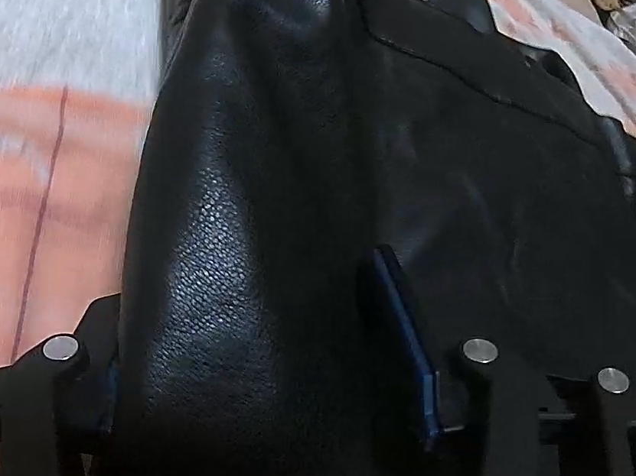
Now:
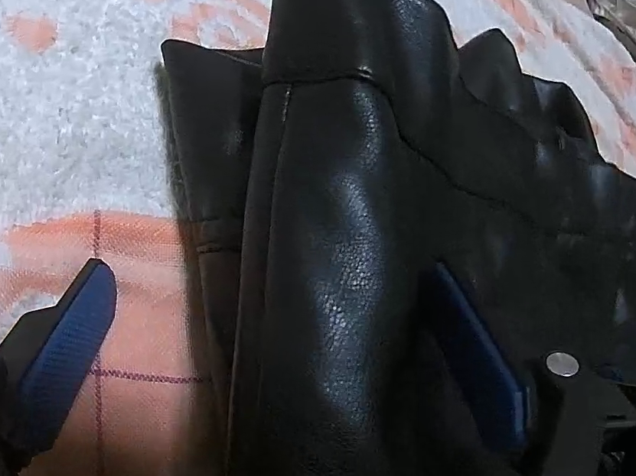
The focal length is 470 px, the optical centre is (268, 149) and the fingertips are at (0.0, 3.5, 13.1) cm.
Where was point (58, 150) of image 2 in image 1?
[42, 41]
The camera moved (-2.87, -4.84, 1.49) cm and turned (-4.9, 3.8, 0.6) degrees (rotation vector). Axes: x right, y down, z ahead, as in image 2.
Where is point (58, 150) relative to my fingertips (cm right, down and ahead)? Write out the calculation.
In image 1: (42, 41)
Lens distortion: too large to triangulate
Estimated depth: about 12.0 cm
Right of the camera: about -5.8 cm
Down from the camera: about 0.0 cm
Offset = (right, down, depth) - fingertips = (-5.8, 0.0, 12.0) - (0.0, 3.5, 13.1) = (-5.8, -3.5, -1.1) cm
Would the fingertips close on that exact spot? no
